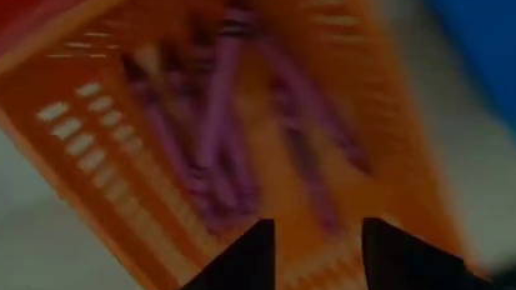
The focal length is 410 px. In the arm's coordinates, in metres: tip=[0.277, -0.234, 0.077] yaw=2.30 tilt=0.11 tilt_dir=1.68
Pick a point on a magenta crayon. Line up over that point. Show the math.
Magenta crayon: pixel (287, 111)
Spot straight below the gripper: (293, 135)
Error right in the image ≈ -0.003 m
Error up in the image ≈ 0.010 m
Image right, in the arm's axes = (cos(yaw), sin(yaw)) = (cos(2.30), sin(2.30)) = (-0.666, 0.746)
Image up, in the arm's axes = (-sin(yaw), cos(yaw)) = (-0.746, -0.666)
Move = error right × image right + error up × image up = -0.003 × (-0.666, 0.746) + 0.010 × (-0.746, -0.666) = (-0.005, -0.009) m
New position = tip + move = (0.277, -0.234) + (-0.005, -0.009) = (0.272, -0.243) m
Distance to move = √((-0.005)² + (-0.009)²) = 0.010 m
Lined up before moving (within 0.02 m)? 0.010 < 0.02, so yes
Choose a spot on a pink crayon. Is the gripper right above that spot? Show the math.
Pink crayon: pixel (146, 95)
Spot straight below the gripper: (293, 135)
Error right in the image ≈ -0.062 m
Error up in the image ≈ 0.019 m
Image right, in the arm's axes = (cos(yaw), sin(yaw)) = (cos(2.30), sin(2.30)) = (-0.666, 0.746)
Image up, in the arm's axes = (-sin(yaw), cos(yaw)) = (-0.746, -0.666)
Move = error right × image right + error up × image up = -0.062 × (-0.666, 0.746) + 0.019 × (-0.746, -0.666) = (0.027, -0.059) m
New position = tip + move = (0.277, -0.234) + (0.027, -0.059) = (0.304, -0.293) m
Distance to move = √(0.027² + (-0.059)²) = 0.065 m
Lined up (within 0.02 m)? 0.065 ≥ 0.02, so no
